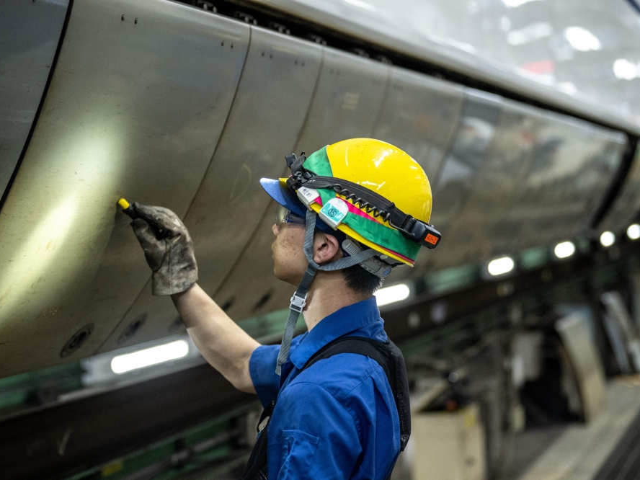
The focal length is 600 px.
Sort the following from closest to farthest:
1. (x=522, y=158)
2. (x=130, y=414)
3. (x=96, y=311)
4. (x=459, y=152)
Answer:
(x=96, y=311) < (x=130, y=414) < (x=459, y=152) < (x=522, y=158)

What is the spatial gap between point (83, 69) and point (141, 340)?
1044 millimetres

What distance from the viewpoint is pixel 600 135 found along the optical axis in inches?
181

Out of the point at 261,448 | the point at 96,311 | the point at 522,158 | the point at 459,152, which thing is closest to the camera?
the point at 261,448

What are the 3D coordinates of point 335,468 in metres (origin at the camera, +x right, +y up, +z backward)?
(0.03, -0.38, -1.01)

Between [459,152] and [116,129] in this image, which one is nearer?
[116,129]

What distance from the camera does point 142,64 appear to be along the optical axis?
133 centimetres

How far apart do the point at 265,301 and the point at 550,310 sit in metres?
5.74

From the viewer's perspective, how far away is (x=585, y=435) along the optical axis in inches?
238

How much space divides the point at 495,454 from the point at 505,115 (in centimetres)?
299

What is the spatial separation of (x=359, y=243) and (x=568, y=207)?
4.23m

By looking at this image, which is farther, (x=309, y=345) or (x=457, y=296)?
(x=457, y=296)

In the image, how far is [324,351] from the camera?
1.18 meters

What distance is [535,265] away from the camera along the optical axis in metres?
6.66

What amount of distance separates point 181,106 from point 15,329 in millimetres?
695

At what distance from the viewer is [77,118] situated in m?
1.28

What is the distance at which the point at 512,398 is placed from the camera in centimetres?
517

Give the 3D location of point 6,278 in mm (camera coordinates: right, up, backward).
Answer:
(-719, -88, -1361)

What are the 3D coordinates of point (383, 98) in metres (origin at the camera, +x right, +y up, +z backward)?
(0.23, 0.51, -2.18)

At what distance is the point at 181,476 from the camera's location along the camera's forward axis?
2.63 meters

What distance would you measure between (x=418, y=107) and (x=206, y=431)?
184 centimetres

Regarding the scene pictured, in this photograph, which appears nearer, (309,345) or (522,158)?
(309,345)

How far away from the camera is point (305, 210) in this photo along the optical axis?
129 cm
